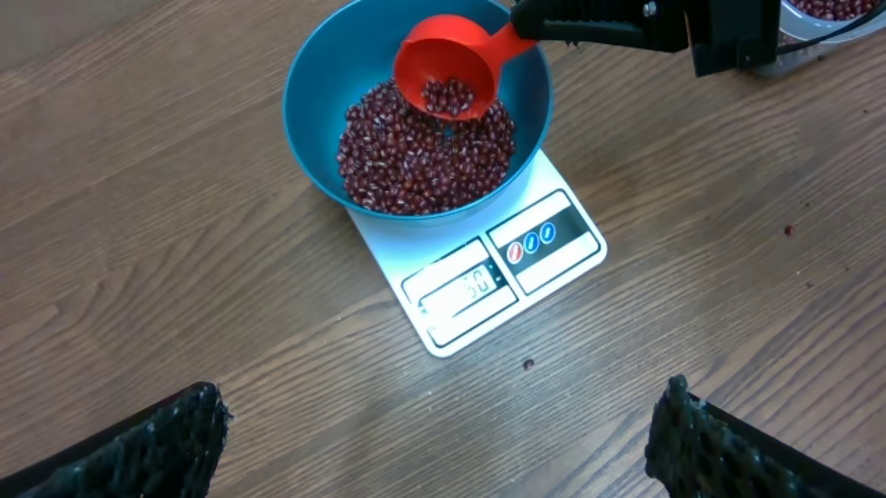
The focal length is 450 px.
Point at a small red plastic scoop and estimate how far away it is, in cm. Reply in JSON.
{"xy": [446, 75], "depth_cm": 27.5}
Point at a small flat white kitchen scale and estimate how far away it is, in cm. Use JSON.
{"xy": [485, 282], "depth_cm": 32.5}
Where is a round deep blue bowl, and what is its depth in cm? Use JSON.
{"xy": [312, 103], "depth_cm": 30.4}
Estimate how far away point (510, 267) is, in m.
0.327
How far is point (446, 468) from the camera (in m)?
0.307
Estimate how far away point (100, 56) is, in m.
0.430
